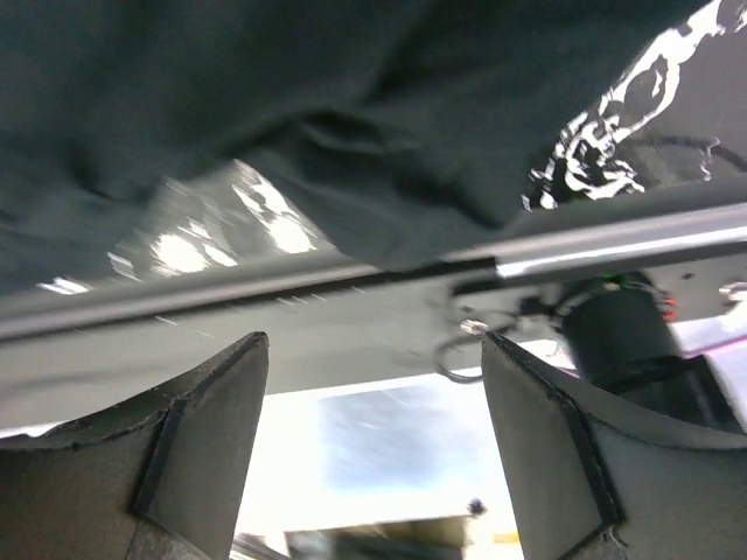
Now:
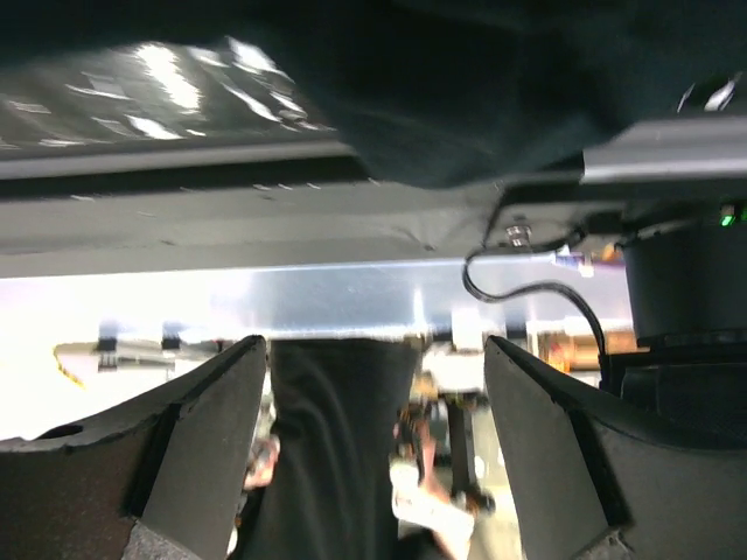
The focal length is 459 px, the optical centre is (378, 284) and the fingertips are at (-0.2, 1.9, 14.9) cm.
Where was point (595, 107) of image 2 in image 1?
[464, 209]
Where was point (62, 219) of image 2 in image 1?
[148, 345]
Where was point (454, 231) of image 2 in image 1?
[429, 336]
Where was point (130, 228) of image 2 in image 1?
[191, 348]
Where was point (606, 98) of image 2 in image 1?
[471, 205]
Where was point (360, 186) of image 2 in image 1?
[350, 296]
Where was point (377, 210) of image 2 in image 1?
[369, 321]
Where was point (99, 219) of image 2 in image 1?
[171, 342]
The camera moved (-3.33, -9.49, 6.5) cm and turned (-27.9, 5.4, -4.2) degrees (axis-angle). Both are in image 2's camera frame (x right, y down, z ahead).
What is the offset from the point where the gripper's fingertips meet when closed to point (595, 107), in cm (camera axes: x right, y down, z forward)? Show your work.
Match in image 1: (464, 209)
Lens distortion: small
Corrected for the turn = (464, 209) rotated by (27.9, -5.4, 4.2) degrees = (449, -53)
Disparity in y = -53 - 107 = -160 px
Pixels from centre = -53 - 284 = -337 px
Depth = (focal length * move down - pixels from centre * move ahead) / disparity = (459 * (-9.49) - (-337) * 6.5) / (-160) = (-4355.91 - (-2190.5)) / (-160) = -2165.41 / (-160) = 13.5 cm
Right of the camera = (x - centre x) * depth / focal length = (595 - 378) * 13.5 / 459 = 6.4 cm
Down from the camera = (y - centre y) * depth / focal length = (107 - 284) * 13.5 / 459 = -5.2 cm
Offset = (right, down, depth) - fingertips = (6.4, -5.2, 13.5) - (-0.2, 1.9, 14.9) = (6.6, -7.1, -1.4) cm
Between the fingers? no
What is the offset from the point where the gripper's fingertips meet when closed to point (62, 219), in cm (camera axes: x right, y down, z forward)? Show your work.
Match in image 1: (148, 345)
Lens distortion: small
Corrected for the turn = (148, 345) rotated by (27.9, -5.4, 4.2) degrees = (76, 89)
Disparity in y = 89 - 219 = -130 px
Pixels from centre = 89 - 284 = -195 px
Depth = (focal length * move down - pixels from centre * move ahead) / disparity = (459 * (-9.49) - (-195) * 6.5) / (-130) = (-4355.91 - (-1267.5)) / (-130) = -3088.41 / (-130) = 23.8 cm
Right of the camera ~ -16.6 cm
Down from the camera ~ -3.4 cm
Offset = (right, down, depth) - fingertips = (-16.6, -3.4, 23.8) - (-0.2, 1.9, 14.9) = (-16.4, -5.3, 8.9) cm
Between the fingers? no
